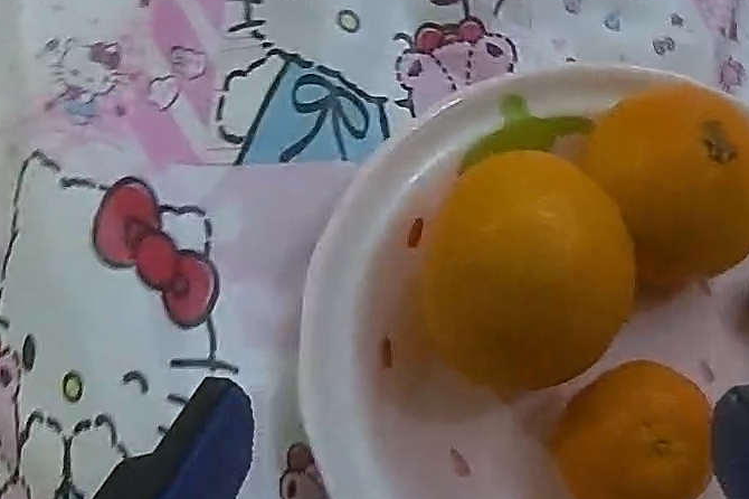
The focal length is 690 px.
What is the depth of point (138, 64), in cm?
20.9
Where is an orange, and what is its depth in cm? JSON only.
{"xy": [528, 265], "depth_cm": 15.9}
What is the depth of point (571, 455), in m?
0.170
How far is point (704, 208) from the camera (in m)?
0.185
